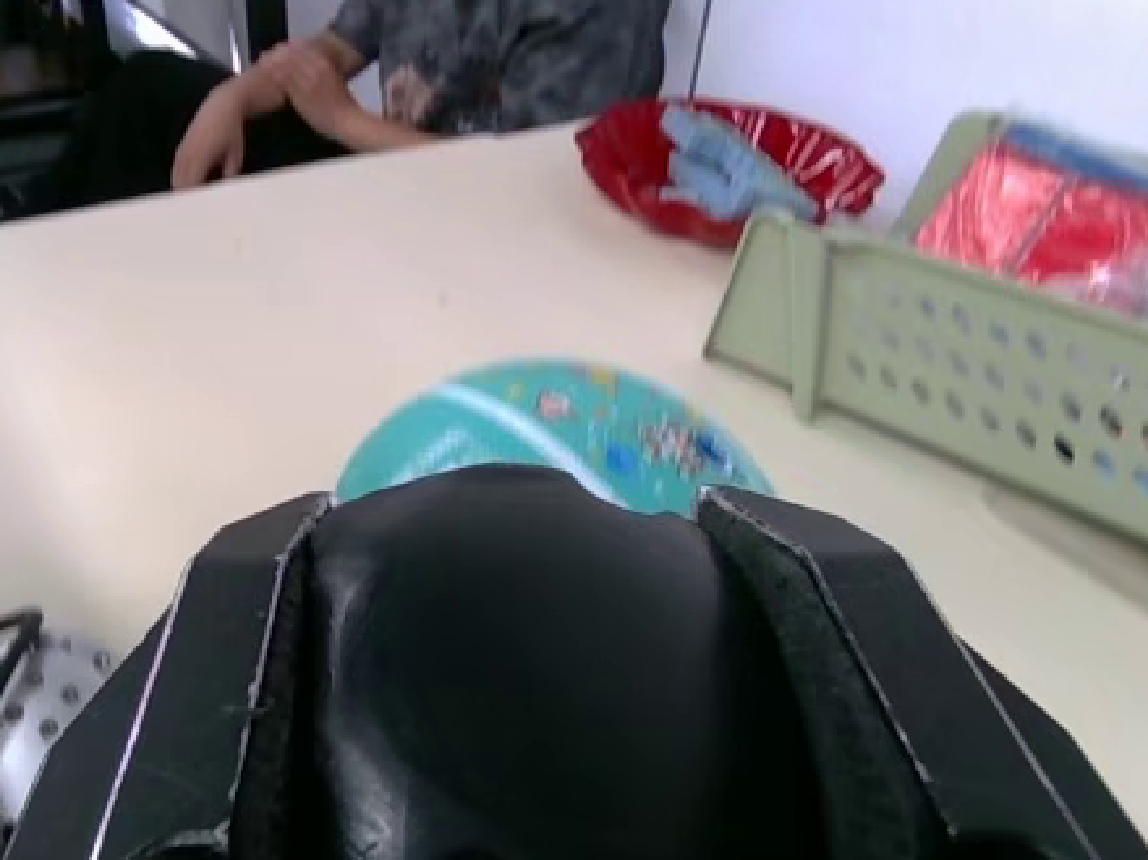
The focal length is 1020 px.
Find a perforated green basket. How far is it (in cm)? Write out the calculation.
Pixel: (1083, 409)
Edge pixels: (973, 466), (1045, 297)
Apparent size = sqrt((1045 - 973)**2 + (466 - 297)**2) = 184 px
Real size ~ 9.9 cm
Depth = focal length * real size / apparent size = 1020 * 9.9 / 184 = 54.9 cm
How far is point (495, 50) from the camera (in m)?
1.262
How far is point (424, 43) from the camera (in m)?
1.383
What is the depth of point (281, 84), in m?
1.416
